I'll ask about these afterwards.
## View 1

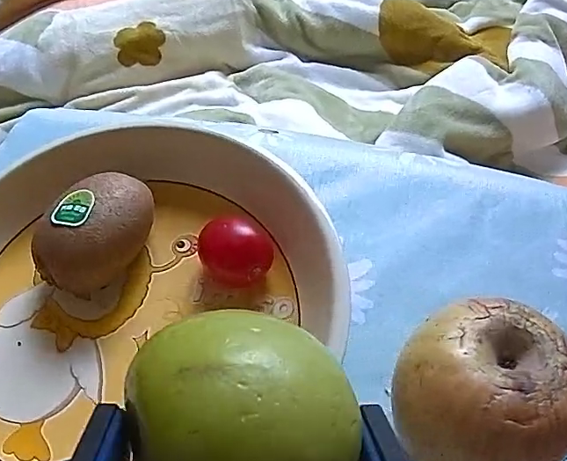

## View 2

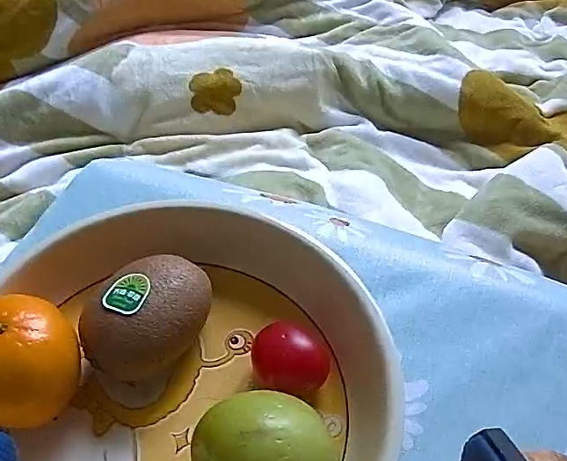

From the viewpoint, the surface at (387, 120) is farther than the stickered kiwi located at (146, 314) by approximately 43 cm.
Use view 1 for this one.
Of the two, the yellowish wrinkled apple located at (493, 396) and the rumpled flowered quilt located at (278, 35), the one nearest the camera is the yellowish wrinkled apple.
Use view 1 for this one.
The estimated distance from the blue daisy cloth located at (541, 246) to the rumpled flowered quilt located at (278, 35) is 48 cm.
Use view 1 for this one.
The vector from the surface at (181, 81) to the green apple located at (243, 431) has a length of 59 cm.
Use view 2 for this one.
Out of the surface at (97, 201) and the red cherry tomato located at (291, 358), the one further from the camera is the surface at (97, 201).
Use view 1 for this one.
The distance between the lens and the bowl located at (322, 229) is 22 cm.
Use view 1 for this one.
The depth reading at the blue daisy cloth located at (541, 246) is 26 cm.
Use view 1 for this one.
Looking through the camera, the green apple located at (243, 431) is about 9 cm away.
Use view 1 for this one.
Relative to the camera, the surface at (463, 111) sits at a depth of 47 cm.
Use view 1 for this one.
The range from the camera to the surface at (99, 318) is 23 cm.
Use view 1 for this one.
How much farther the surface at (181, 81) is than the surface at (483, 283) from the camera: 38 cm.
